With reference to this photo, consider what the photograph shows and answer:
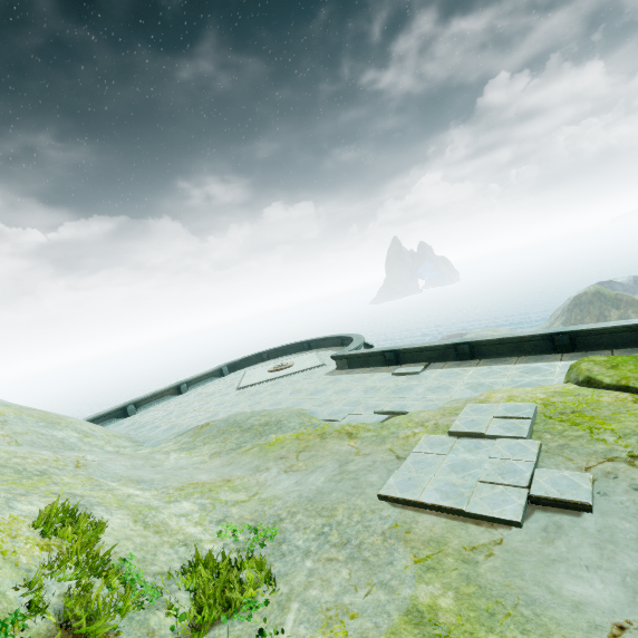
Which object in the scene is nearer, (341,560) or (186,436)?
(341,560)

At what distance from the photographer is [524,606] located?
4118 mm

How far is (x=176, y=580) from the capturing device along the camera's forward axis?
17.6 feet

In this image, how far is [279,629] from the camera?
4.50m

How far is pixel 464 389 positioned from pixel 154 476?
10.0 metres

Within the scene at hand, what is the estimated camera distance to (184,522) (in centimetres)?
678

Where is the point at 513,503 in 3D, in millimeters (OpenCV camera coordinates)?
(3008, 2867, 5590)

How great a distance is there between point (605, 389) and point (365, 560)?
7300mm

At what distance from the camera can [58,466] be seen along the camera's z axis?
8.10 metres

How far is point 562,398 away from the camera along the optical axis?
877cm

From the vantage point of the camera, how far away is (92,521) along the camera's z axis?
217 inches

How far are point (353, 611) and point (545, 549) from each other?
268 centimetres

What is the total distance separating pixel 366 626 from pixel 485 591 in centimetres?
150

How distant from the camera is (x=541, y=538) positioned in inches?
197

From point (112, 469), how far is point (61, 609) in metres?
5.21

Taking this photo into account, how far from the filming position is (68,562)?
458 centimetres

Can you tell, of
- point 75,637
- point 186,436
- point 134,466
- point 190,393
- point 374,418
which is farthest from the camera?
point 190,393

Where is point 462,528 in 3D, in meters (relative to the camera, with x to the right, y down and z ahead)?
(2.19, 3.21, 5.54)

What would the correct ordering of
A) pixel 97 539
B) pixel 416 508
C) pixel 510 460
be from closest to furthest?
1. pixel 97 539
2. pixel 416 508
3. pixel 510 460

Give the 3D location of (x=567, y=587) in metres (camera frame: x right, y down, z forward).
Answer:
(2.91, 3.16, 4.27)

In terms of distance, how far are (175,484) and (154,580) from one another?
3.41 m

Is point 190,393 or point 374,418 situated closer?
point 374,418

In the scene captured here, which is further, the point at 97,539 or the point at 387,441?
the point at 387,441
